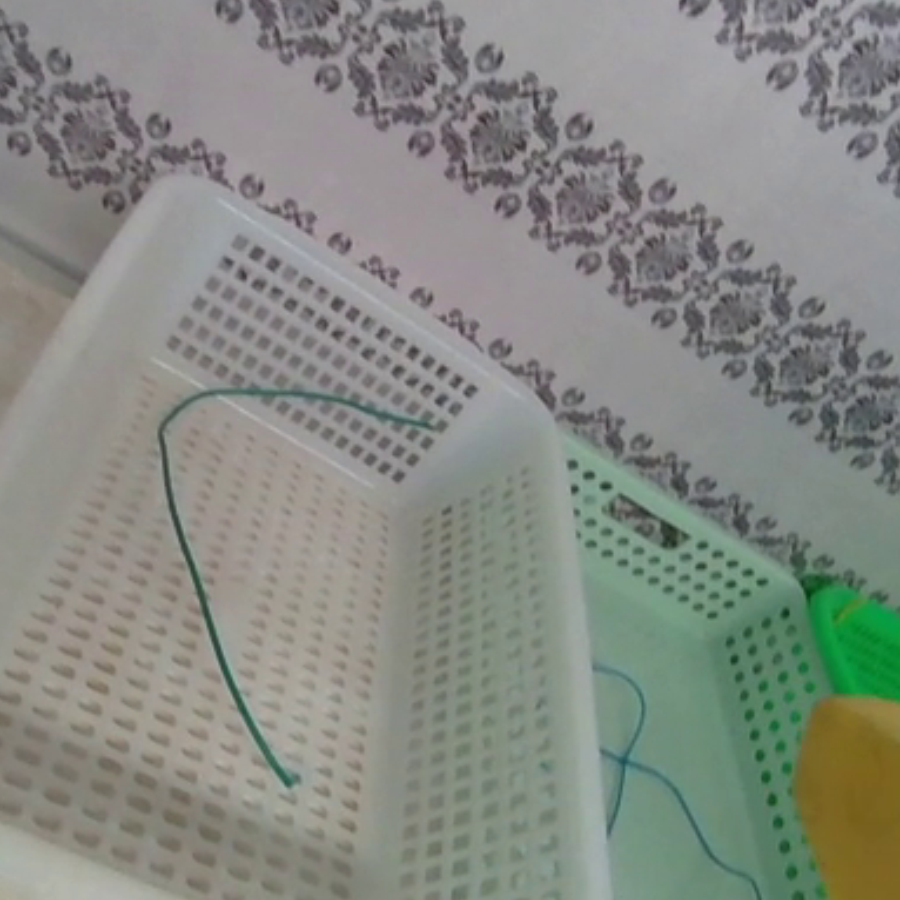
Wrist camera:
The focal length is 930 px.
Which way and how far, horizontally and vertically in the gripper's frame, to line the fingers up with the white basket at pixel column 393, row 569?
Right by 0.030 metres, down by 0.243 metres

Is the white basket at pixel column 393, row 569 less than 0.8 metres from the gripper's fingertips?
Yes

